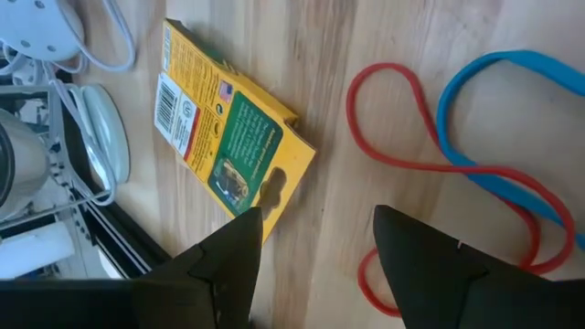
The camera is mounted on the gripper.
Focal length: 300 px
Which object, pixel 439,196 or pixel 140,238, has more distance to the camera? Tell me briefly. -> My answer is pixel 140,238.
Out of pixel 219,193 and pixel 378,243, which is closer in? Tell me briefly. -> That would be pixel 378,243.
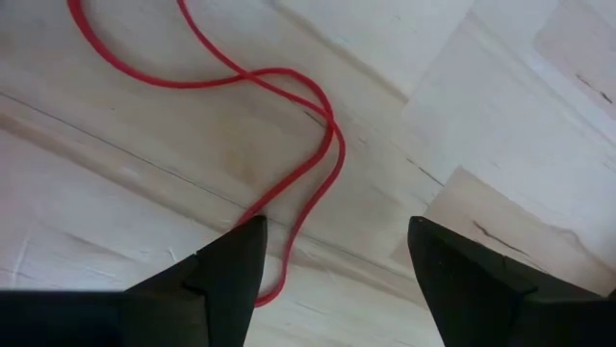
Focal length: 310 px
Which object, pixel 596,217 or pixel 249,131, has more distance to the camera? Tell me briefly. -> My answer is pixel 596,217.
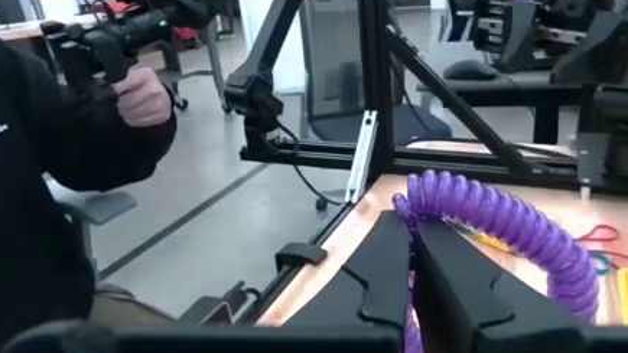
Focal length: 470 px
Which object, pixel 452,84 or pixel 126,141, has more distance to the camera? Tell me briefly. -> My answer is pixel 452,84.
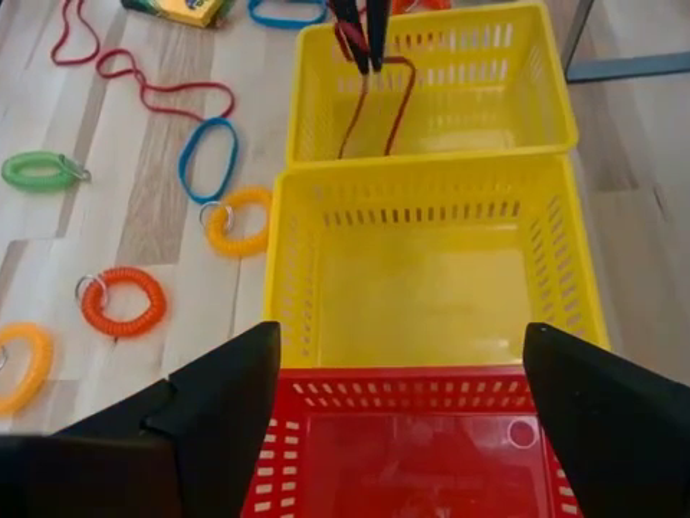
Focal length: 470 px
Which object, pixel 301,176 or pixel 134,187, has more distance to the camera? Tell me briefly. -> My answer is pixel 134,187.
